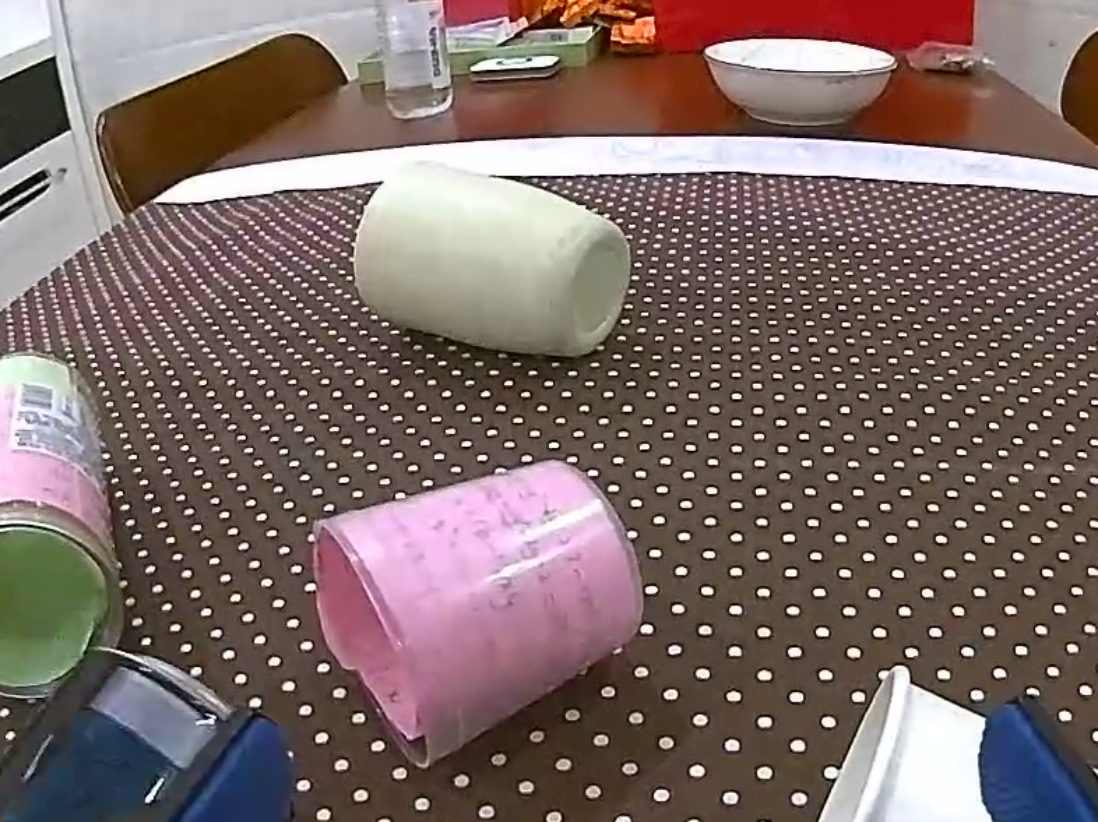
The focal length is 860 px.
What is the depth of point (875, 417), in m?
0.332
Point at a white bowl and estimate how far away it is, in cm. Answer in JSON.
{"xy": [788, 81], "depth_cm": 64.5}
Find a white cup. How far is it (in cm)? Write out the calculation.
Location: (502, 264)
Edges: (473, 343), (509, 181)
Size in pixels = sqrt((509 - 473)^2 + (343 - 181)^2) = 166 px
Actual size ≈ 7.1 cm
Distance = focal length * actual size / size in pixels = 860 * 7.1 / 166 = 36.8 cm
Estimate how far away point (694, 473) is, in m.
0.310
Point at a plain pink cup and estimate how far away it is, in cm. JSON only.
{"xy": [463, 598], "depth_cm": 19.2}
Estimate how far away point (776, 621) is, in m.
0.252
